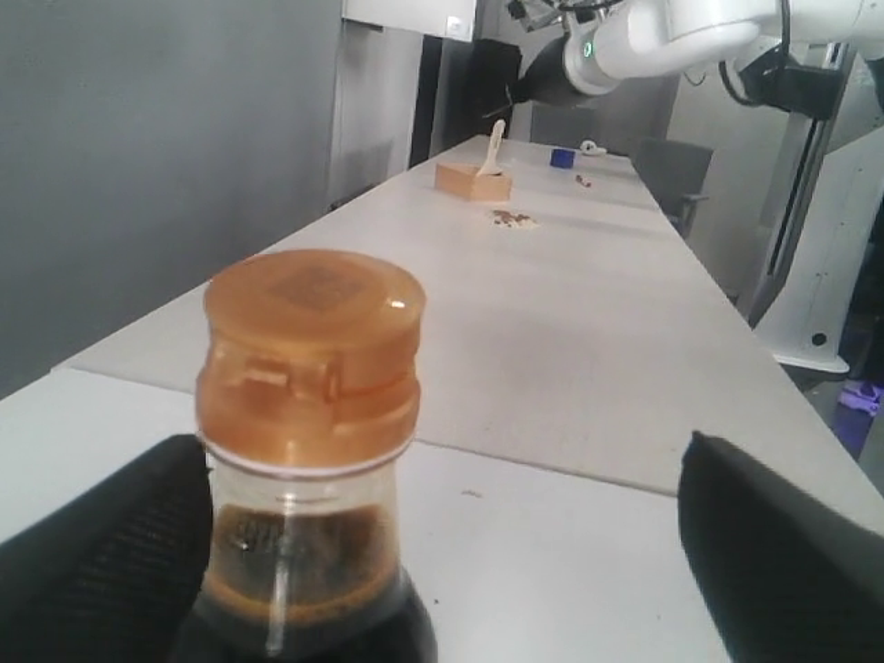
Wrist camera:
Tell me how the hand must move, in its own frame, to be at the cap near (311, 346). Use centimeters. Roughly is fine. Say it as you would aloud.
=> Left by two centimetres; up by three centimetres; back by zero centimetres
